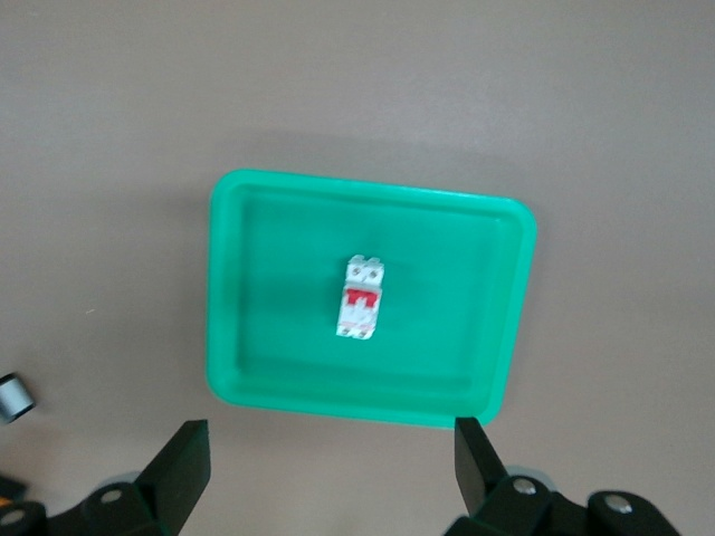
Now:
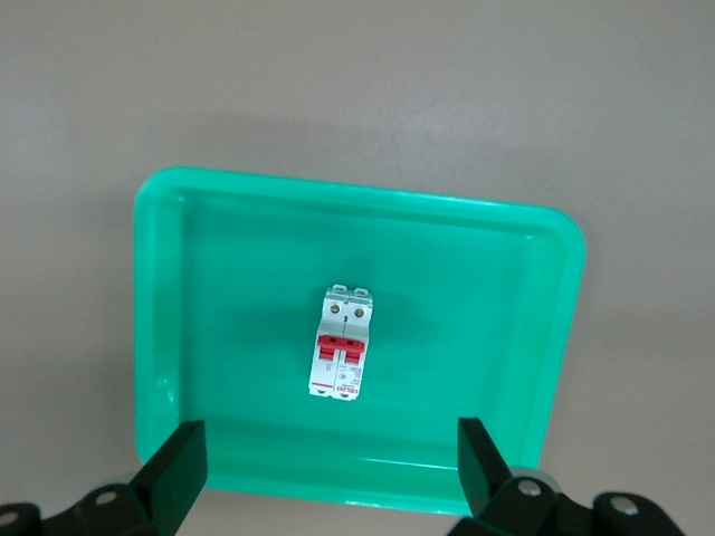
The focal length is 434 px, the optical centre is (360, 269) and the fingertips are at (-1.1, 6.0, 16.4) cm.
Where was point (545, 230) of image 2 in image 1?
[508, 215]
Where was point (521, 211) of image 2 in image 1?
[490, 201]
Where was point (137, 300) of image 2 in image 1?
[211, 267]
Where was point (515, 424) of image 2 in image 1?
[487, 361]
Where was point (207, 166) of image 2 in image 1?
[261, 169]
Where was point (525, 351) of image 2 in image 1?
[494, 306]
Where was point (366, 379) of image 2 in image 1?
[378, 325]
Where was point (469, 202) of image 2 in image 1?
[453, 194]
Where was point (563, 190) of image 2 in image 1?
[522, 185]
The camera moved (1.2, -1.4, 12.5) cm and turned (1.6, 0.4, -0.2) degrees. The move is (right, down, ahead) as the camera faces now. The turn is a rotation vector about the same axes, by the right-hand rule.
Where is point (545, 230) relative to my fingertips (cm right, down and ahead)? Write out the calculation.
Same point in image 1: (508, 215)
Lens distortion: small
Corrected for the turn = (508, 215) rotated by (-1.6, -0.4, 0.2) degrees = (504, 228)
Parallax in x = 504 − 545 = -41 px
Pixels from centre = 504 − 360 = 144 px
Depth = (focal length × move right − pixels from centre × move ahead) / parallax = (434 × 1.2 − 144 × 12.5) / (-41) = (520.8 − 1800) / (-41) = -1279.2 / (-41) = 31.2 cm
Right of the camera = (x − centre x) × depth / focal length = (545 − 360) × 31.2 / 434 = 13.3 cm
Down from the camera = (y − centre y) × depth / focal length = (230 − 269) × 31.2 / 434 = -2.8 cm
From the fingertips = (right, down, depth) − fingertips = (13.3, -2.8, 31.2) − (-1.1, 6.0, 16.4) = (14.4, -8.8, 14.8) cm
Between the fingers? no
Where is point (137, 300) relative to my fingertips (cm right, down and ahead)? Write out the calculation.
Same point in image 1: (211, 267)
Lens distortion: small
Corrected for the turn = (211, 267) rotated by (-1.6, -0.4, 0.2) degrees = (208, 279)
Parallax in x = 208 − 137 = 71 px
Pixels from centre = 208 − 360 = -152 px
Depth = (focal length × move right − pixels from centre × move ahead) / parallax = (434 × 1.2 − (-152) × 12.5) / 71 = (520.8 − (-1900)) / 71 = 2420.8 / 71 = 34.1 cm
Right of the camera = (x − centre x) × depth / focal length = (137 − 360) × 34.1 / 434 = -17.5 cm
Down from the camera = (y − centre y) × depth / focal length = (300 − 269) × 34.1 / 434 = 2.4 cm
From the fingertips = (right, down, depth) − fingertips = (-17.5, 2.4, 34.1) − (-1.1, 6.0, 16.4) = (-16.4, -3.6, 17.7) cm
Between the fingers? no
